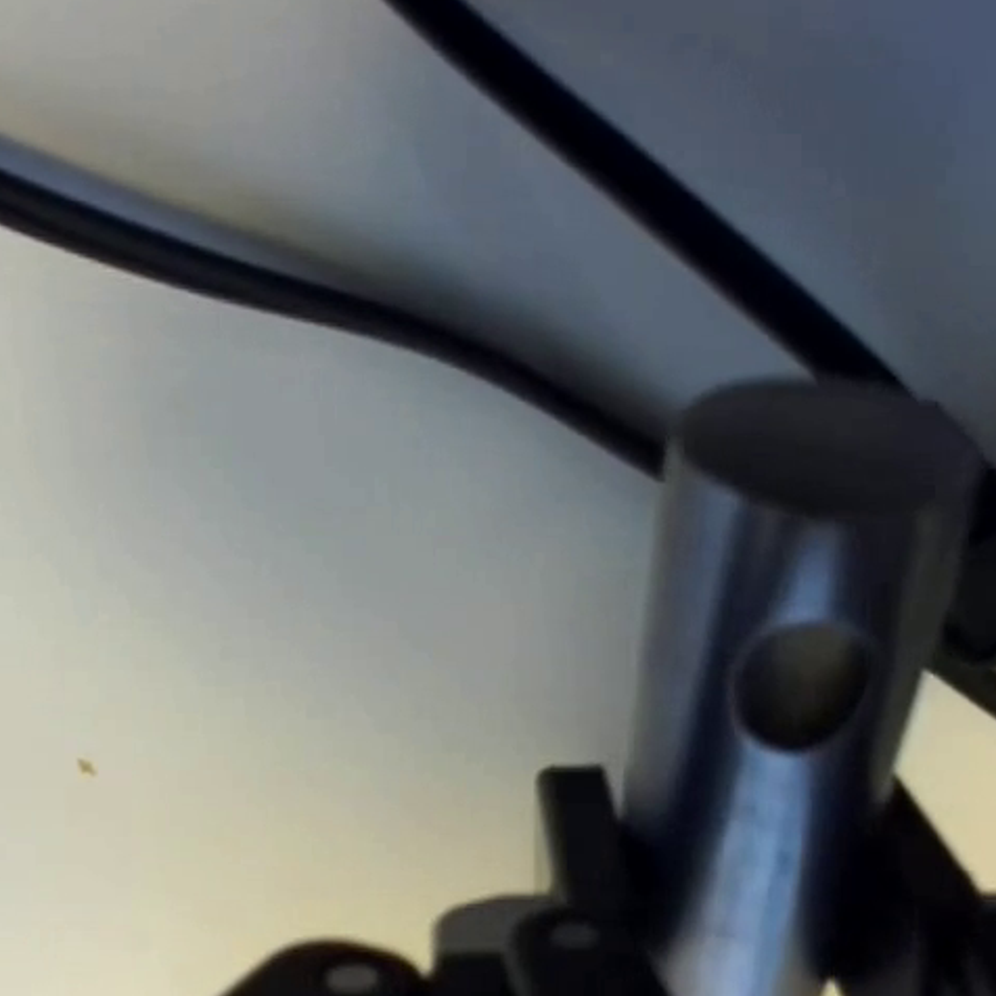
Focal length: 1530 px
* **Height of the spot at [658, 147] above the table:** 0.00 meters
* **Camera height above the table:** 0.22 meters
